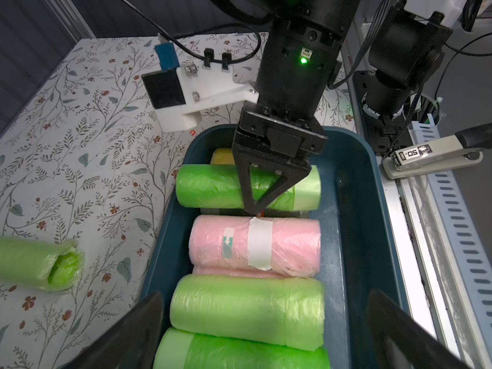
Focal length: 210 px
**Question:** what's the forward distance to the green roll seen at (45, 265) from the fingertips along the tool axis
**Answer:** 0.116 meters in the pointing direction.

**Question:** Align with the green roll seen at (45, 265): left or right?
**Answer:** Left, as far as I can tell.

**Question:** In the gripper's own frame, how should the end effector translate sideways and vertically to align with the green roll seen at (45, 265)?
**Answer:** It's 0.259 meters to the left and 0.104 meters down in the gripper's frame.

